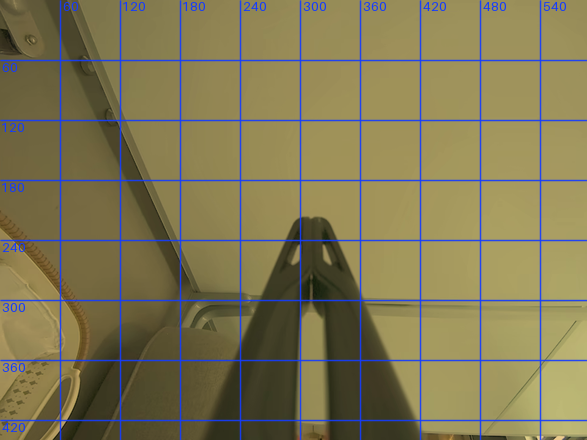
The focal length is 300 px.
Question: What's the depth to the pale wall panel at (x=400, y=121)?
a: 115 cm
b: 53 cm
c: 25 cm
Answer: b

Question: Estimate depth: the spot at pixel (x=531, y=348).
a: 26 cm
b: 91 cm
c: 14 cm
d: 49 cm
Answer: b

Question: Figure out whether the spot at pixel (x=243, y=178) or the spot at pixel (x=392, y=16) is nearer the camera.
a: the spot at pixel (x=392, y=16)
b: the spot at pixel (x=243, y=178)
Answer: a

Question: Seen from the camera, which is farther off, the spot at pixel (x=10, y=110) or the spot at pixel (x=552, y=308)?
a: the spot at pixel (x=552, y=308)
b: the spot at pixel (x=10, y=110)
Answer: a

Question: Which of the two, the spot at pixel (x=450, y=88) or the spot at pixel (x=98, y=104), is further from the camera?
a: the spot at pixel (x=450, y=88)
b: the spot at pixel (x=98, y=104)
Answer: b

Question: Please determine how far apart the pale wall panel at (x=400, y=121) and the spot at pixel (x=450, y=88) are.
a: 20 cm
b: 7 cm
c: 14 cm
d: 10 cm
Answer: d

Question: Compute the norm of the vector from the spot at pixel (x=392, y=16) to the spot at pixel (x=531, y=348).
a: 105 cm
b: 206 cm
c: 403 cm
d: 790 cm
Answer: a

